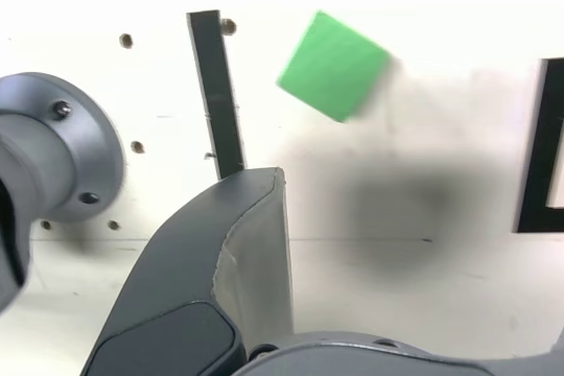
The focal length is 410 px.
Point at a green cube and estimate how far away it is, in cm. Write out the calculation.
Position in the image: (334, 66)
Edges: (310, 106), (356, 31)
Size in the image = √((356 - 310)² + (106 - 31)²) = 88 px
Real size ≈ 4.0 cm
Depth = focal length × real size / size in the image = 410 × 4.0 / 88 = 18.6 cm
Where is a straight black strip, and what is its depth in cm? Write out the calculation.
Position in the image: (216, 94)
Edges: (203, 96), (232, 91)
Size in the image = √((232 - 203)² + (96 - 91)²) = 29 px
Real size ≈ 1.8 cm
Depth = focal length × real size / size in the image = 410 × 1.8 / 29 = 25.4 cm
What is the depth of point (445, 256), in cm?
27.5
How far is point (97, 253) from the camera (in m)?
0.322
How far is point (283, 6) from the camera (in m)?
0.221
